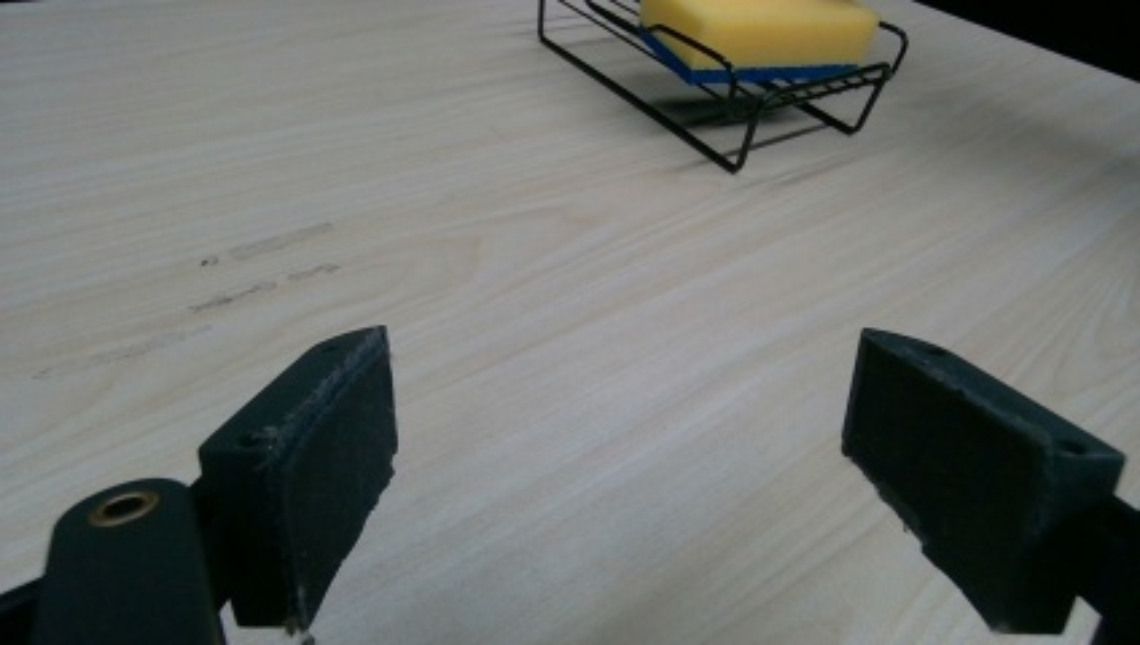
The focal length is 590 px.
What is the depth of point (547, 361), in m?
0.209
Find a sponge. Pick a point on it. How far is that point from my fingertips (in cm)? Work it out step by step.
Where the fingertips would meet: at (619, 361), depth ≈ 11.4 cm
Sponge: at (786, 38), depth ≈ 29.9 cm
Forward = object depth − fingertip depth = 29.9 − 11.4 = 18.5 cm
Right of the fingertips ≈ 10.2 cm
Down from the fingertips ≈ -15.4 cm
Straight-line distance = √(forward² + right² + down²) = √(18.5² + 10.2² + (-15.4)²) = 26.1 cm
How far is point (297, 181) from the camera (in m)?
0.268
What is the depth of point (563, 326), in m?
0.221
